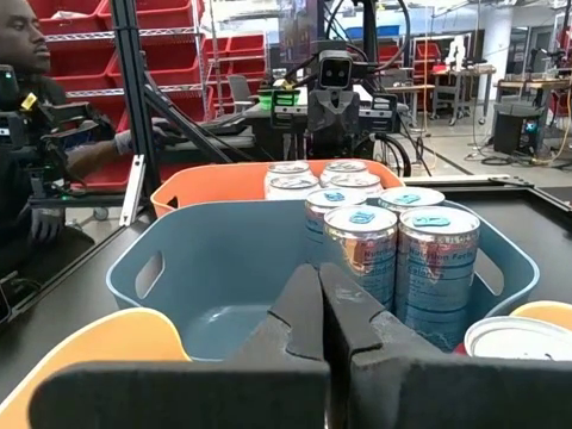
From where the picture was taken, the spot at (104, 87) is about 2.756m away.
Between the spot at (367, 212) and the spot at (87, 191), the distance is 0.810m.
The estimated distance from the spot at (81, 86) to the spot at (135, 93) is 2.415m.
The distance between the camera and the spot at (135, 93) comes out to 0.745m.
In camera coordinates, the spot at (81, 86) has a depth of 2.730m.
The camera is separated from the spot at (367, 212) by 0.279m.
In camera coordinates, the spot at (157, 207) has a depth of 0.416m.
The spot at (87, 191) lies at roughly 0.891m from the camera.
